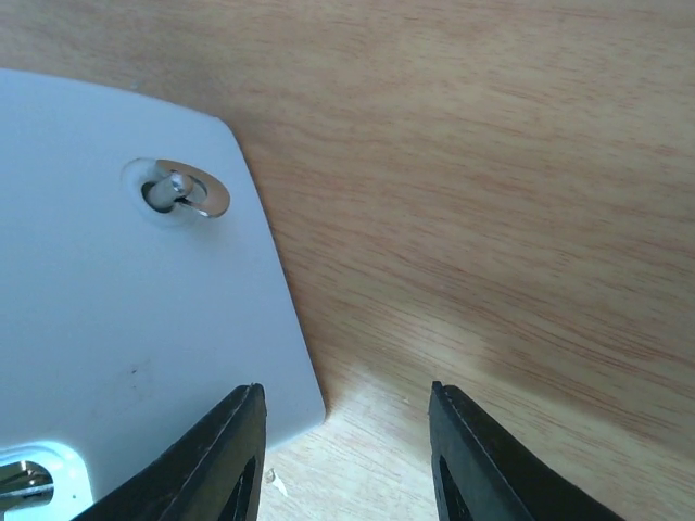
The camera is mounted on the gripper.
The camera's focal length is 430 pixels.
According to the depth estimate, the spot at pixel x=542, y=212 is 3.8 inches from the camera.
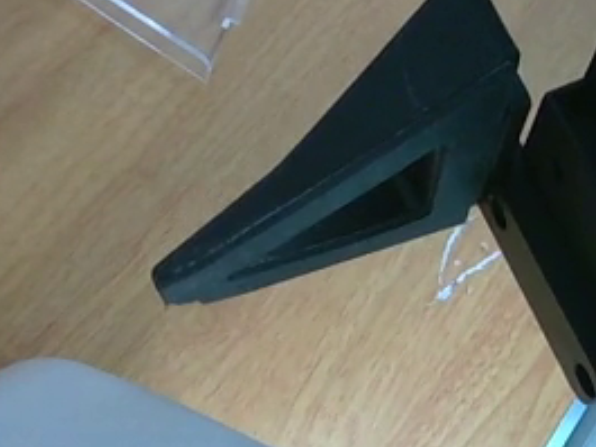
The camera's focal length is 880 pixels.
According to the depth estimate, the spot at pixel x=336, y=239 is 7.4 inches from the camera.
